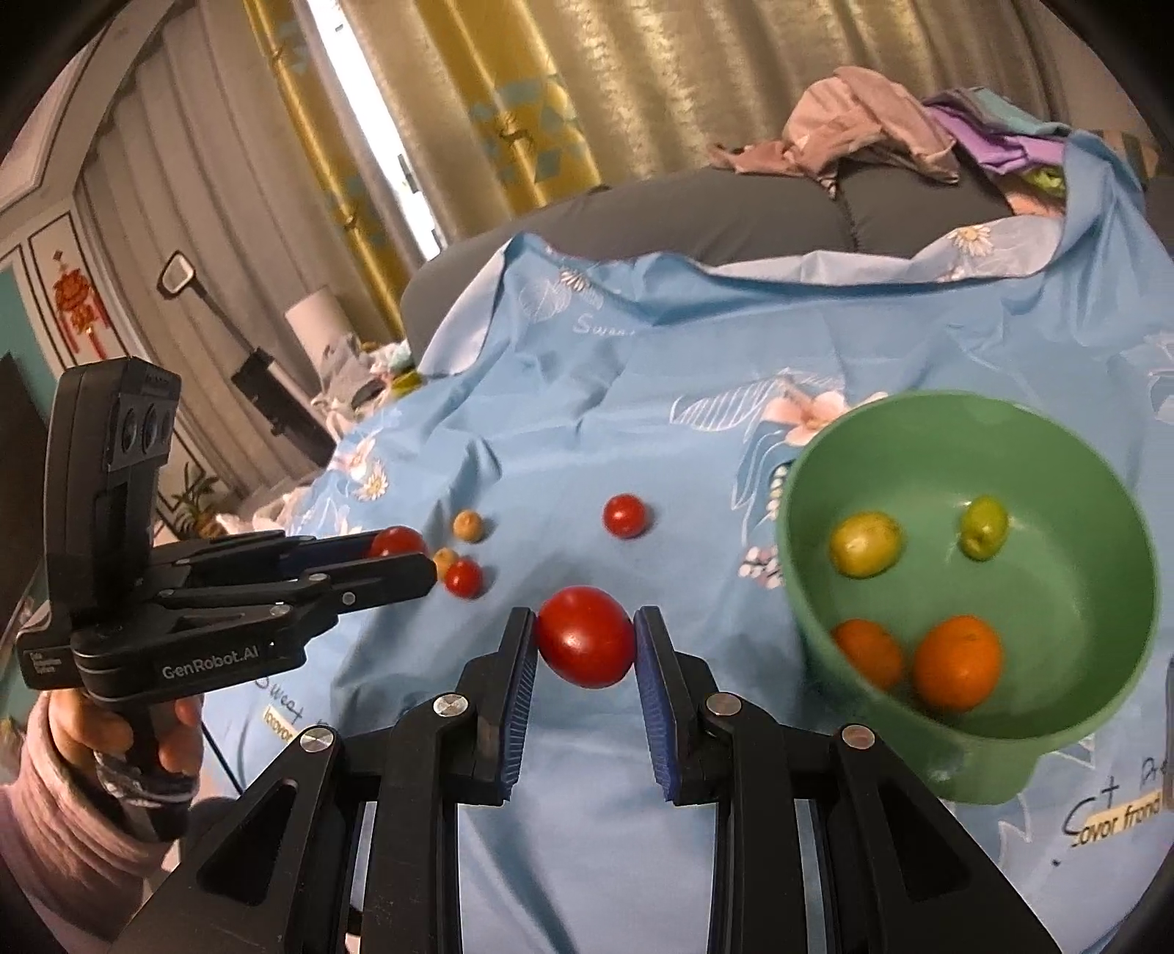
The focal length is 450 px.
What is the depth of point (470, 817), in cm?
17.0
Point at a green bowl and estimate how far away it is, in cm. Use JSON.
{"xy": [931, 442], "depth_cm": 20.8}
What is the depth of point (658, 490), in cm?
33.8
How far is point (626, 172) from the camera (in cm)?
83.9
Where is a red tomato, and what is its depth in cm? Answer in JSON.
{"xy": [585, 630], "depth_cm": 10.8}
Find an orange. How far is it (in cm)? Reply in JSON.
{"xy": [862, 641], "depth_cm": 16.3}
